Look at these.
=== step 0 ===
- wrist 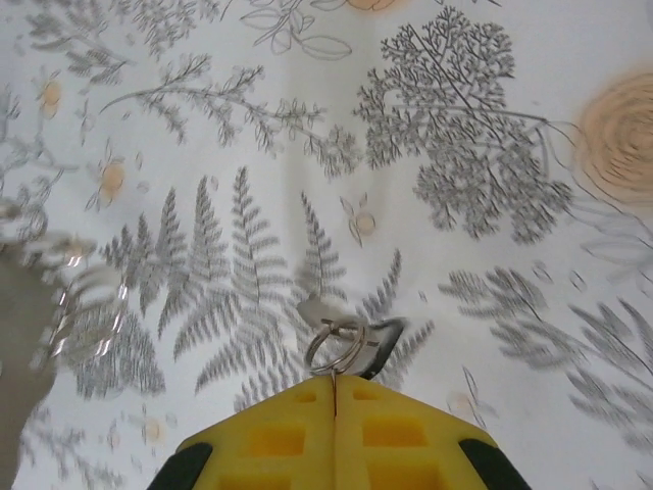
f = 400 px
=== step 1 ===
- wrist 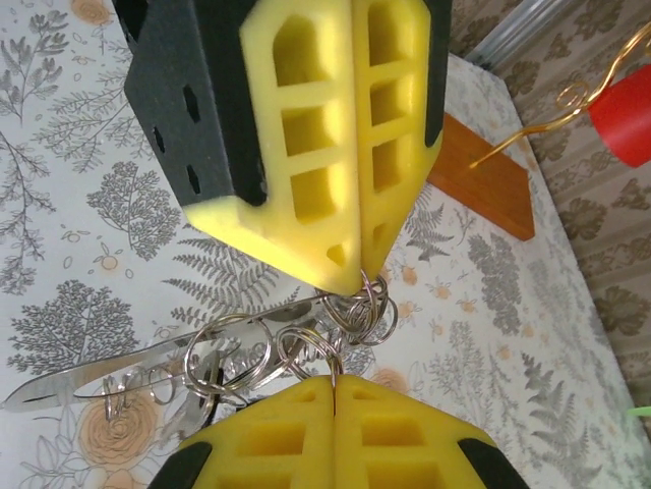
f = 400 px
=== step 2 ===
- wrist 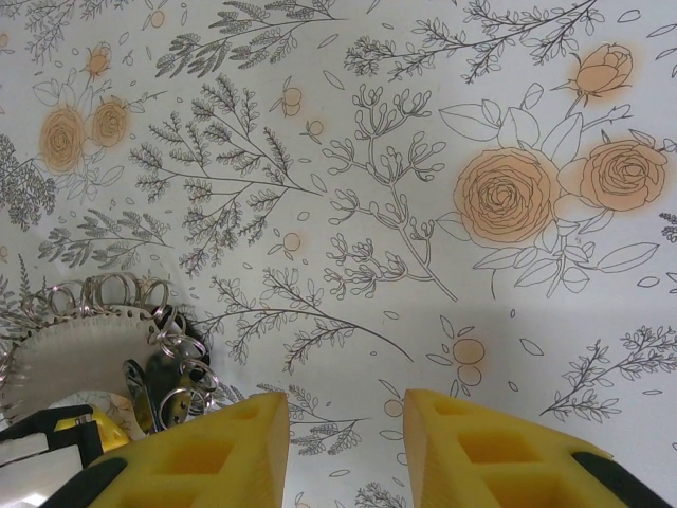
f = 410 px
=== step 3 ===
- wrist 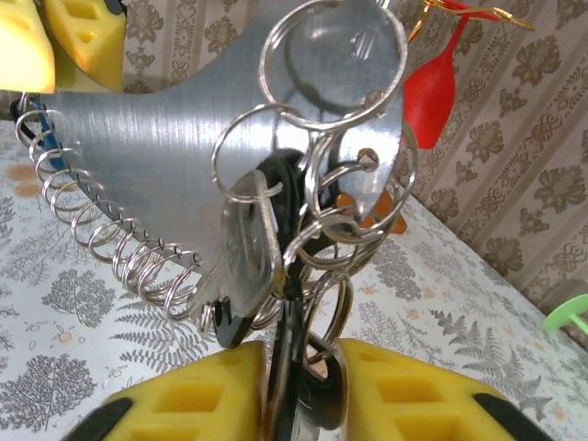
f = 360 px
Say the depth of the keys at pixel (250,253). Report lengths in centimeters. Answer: 6.9 centimetres
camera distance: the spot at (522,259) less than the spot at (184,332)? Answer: no
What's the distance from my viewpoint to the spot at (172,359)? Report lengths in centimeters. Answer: 31.6 centimetres
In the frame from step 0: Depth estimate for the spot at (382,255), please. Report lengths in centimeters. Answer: 14.7 centimetres
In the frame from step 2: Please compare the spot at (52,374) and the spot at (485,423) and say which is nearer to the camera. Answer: the spot at (485,423)
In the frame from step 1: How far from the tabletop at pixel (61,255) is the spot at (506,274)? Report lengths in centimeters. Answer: 44.4 centimetres
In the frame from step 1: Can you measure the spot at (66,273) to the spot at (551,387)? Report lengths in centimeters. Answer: 47.0 centimetres
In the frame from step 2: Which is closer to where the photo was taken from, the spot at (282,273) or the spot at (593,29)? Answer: the spot at (593,29)
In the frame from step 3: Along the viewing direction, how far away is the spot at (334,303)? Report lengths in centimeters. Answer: 42.6 centimetres
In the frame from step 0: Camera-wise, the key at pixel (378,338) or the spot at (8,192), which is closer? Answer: the key at pixel (378,338)
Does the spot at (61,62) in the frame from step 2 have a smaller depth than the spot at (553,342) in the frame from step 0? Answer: no
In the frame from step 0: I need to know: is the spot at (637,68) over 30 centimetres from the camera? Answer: no
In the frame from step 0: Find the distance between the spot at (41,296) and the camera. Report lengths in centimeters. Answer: 20.9 centimetres
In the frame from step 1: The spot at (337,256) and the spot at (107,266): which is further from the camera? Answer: the spot at (107,266)
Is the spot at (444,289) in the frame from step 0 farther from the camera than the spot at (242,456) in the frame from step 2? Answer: yes
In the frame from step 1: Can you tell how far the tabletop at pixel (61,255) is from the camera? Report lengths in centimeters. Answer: 24.1 centimetres
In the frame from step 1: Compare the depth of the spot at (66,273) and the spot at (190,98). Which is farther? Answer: the spot at (66,273)
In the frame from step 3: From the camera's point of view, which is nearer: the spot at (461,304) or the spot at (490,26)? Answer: the spot at (461,304)
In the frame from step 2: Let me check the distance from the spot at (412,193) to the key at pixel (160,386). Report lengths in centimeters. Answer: 16.8 centimetres
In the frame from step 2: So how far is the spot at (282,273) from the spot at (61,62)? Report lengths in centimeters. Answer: 20.1 centimetres
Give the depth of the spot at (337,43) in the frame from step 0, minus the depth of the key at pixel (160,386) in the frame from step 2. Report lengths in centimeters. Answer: -7.4 centimetres
